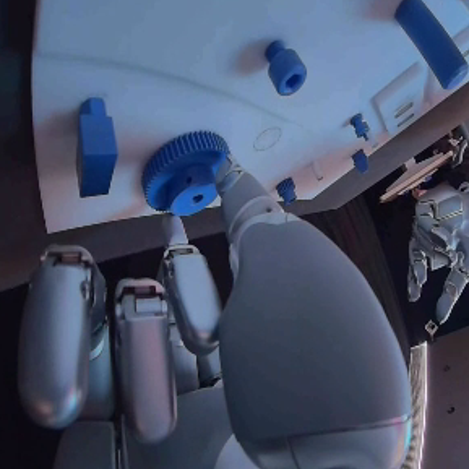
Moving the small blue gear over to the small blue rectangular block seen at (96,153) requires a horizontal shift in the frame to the left.
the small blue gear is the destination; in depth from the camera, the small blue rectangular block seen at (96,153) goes farther
